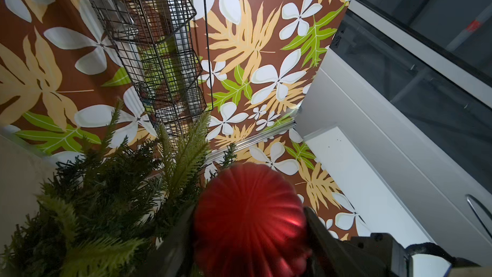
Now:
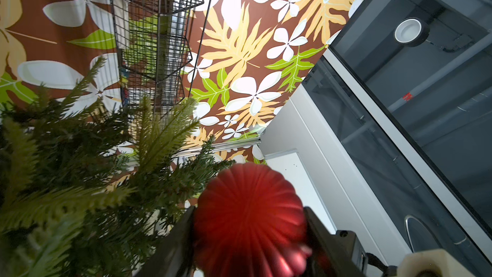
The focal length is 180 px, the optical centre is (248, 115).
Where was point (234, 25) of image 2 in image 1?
[237, 18]
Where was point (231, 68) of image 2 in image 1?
[246, 62]
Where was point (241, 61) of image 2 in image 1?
[254, 53]
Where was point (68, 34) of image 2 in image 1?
[99, 79]
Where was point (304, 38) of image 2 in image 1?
[318, 4]
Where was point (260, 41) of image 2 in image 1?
[268, 25]
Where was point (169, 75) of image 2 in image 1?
[188, 88]
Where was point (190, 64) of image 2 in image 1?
[205, 71]
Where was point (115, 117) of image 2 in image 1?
[141, 150]
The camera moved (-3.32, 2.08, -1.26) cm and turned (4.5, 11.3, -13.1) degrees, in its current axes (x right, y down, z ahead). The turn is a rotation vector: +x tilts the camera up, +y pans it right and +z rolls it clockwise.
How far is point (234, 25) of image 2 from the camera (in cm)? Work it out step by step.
In image 1: (237, 18)
Lens distortion: small, but non-square pixels can throw off triangulation
Depth ≈ 47.6 cm
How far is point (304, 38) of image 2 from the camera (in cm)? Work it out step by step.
In image 1: (318, 4)
Lens distortion: small, but non-square pixels can throw off triangulation
Depth ≈ 60.2 cm
